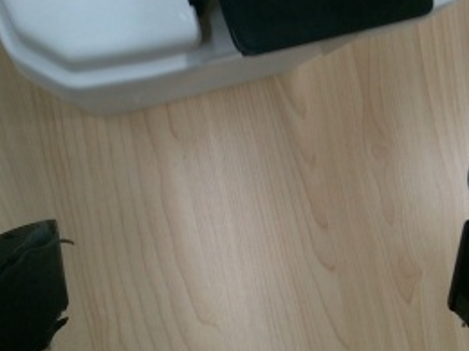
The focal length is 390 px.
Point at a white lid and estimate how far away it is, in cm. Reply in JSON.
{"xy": [89, 31], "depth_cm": 10.8}
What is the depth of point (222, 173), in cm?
26.9
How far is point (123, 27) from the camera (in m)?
0.110
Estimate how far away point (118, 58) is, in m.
0.115
